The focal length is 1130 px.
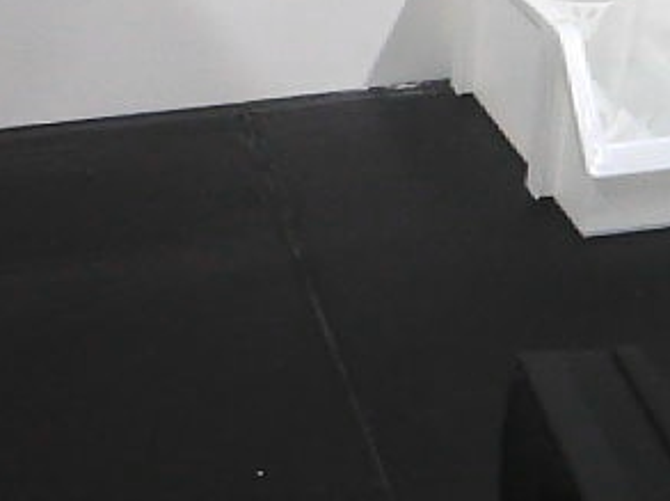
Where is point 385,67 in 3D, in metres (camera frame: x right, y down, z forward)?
(0.035, -0.126, 0.773)

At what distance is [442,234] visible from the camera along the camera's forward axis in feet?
2.053

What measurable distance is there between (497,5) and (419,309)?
0.211 meters

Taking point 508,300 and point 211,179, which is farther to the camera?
point 211,179

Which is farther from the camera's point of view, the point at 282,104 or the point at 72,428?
the point at 282,104

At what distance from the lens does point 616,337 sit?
1.833 feet

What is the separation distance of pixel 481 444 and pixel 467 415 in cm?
1.8

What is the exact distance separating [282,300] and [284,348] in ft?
0.119

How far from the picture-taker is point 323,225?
0.635 meters

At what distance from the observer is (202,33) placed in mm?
727

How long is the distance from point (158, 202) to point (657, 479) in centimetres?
57.5

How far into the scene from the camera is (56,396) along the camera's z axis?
518 mm

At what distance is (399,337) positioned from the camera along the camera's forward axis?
0.555 meters

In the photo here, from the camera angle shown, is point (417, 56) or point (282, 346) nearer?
point (282, 346)

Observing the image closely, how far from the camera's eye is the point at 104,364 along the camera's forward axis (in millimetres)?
537

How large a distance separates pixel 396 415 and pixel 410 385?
0.021 metres

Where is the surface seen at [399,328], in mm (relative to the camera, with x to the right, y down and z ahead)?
(31, 37, 560)

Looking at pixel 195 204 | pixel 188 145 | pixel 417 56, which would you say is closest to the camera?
pixel 195 204

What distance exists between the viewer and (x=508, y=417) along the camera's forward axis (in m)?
0.118

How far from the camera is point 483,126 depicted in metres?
0.725

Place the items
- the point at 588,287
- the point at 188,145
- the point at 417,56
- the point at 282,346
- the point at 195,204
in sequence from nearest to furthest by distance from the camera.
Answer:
the point at 282,346 → the point at 588,287 → the point at 195,204 → the point at 188,145 → the point at 417,56

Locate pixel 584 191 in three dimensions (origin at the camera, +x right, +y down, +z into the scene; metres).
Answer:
(0.130, -0.032, 0.605)

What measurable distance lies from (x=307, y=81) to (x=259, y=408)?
1.028 ft
